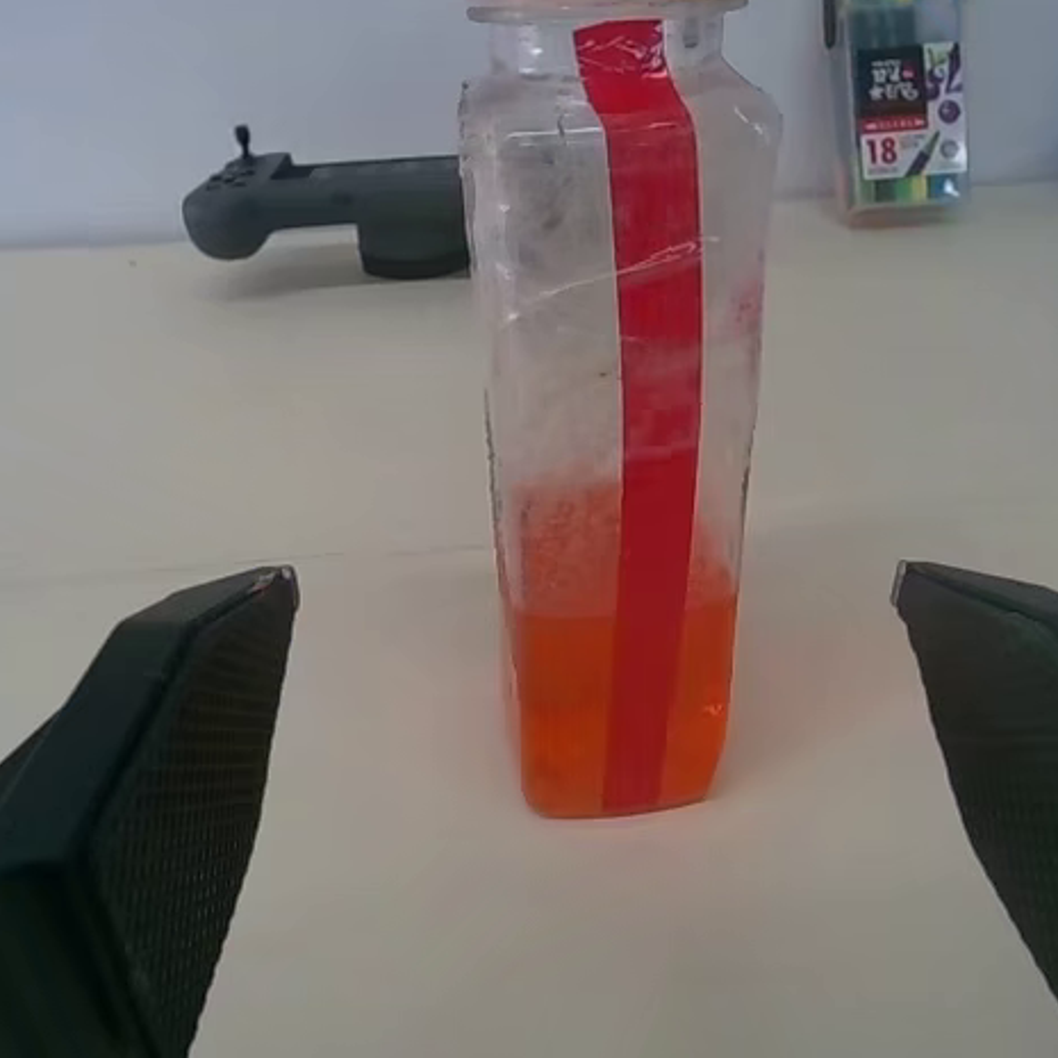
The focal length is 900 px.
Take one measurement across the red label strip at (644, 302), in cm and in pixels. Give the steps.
Actual size ~ 12.6 cm
Edge pixels: (634, 21), (661, 778)
Apparent size = sqrt((661 - 634)**2 + (778 - 21)**2) = 757 px
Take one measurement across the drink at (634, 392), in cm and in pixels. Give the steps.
Actual size ~ 4.2 cm
Edge pixels: (485, 392), (758, 392)
Apparent size = 758 - 485 = 273 px
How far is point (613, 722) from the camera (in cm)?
16.1
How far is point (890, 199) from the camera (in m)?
0.511
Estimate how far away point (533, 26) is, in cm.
12.1
